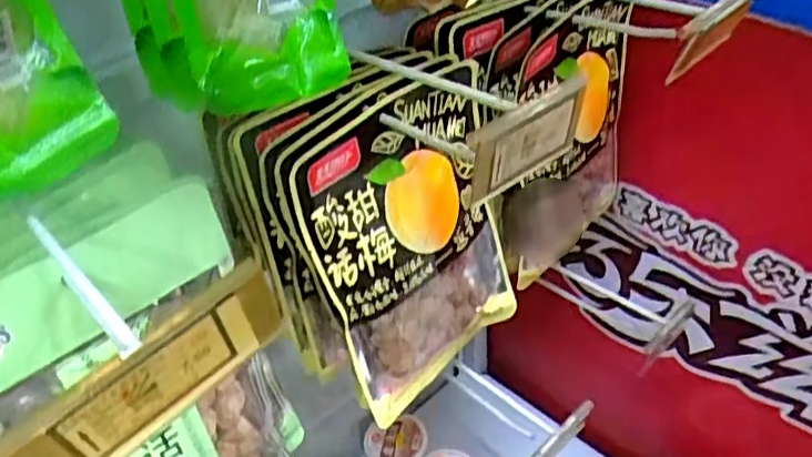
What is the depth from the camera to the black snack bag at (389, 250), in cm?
48.8
